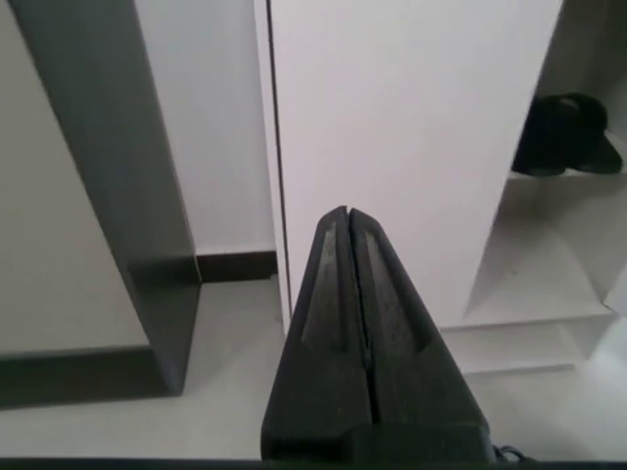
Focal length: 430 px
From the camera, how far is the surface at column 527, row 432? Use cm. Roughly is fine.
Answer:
~63 cm
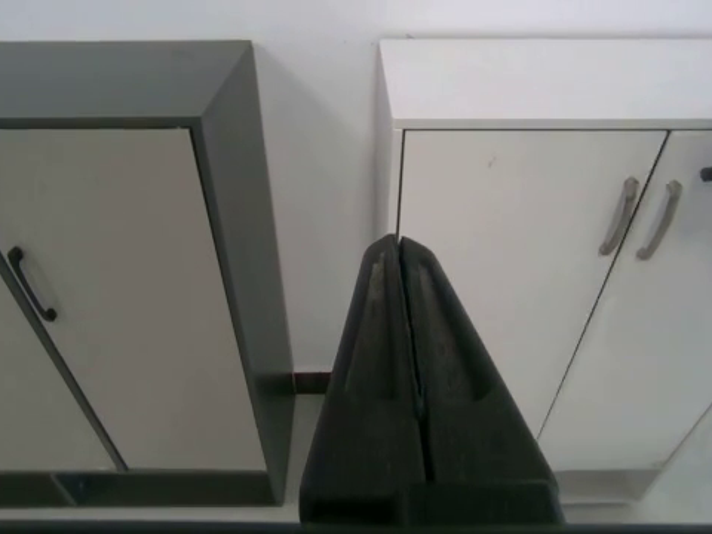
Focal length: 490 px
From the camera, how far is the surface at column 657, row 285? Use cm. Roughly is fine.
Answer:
~55 cm
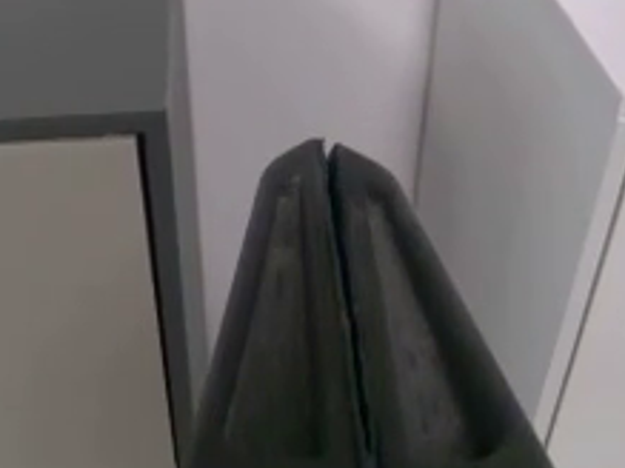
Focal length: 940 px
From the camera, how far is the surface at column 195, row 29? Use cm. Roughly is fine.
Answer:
~63 cm
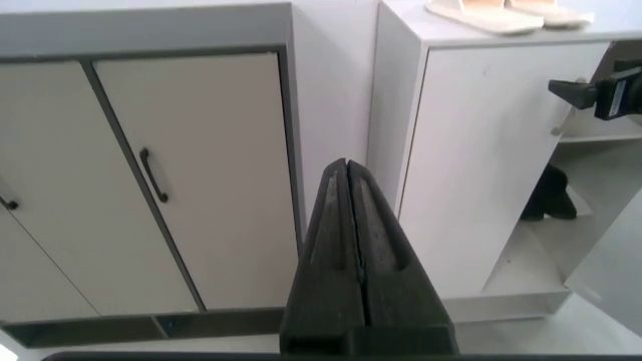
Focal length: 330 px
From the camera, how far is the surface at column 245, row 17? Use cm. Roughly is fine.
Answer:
~53 cm
